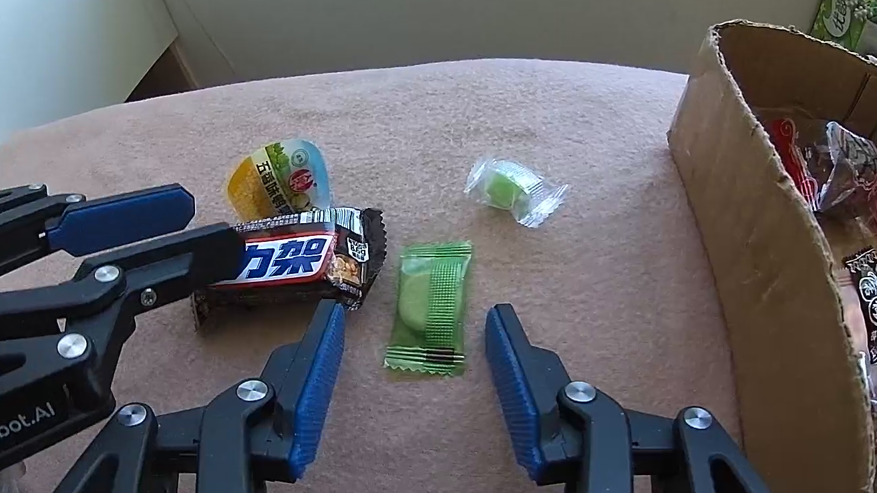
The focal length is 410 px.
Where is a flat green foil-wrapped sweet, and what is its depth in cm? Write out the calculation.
Location: (431, 308)
Endpoints: (396, 304), (465, 309)
Apparent span = √((465 - 396)² + (309 - 304)²) = 69 px
Real span ≈ 2.2 cm
Depth = focal length × real span / apparent span = 410 × 2.2 / 69 = 13.1 cm
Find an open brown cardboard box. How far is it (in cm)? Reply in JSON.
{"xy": [763, 216], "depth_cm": 8.0}
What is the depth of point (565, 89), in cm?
18.4
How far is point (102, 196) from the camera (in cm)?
19.3
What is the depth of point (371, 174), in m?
0.17
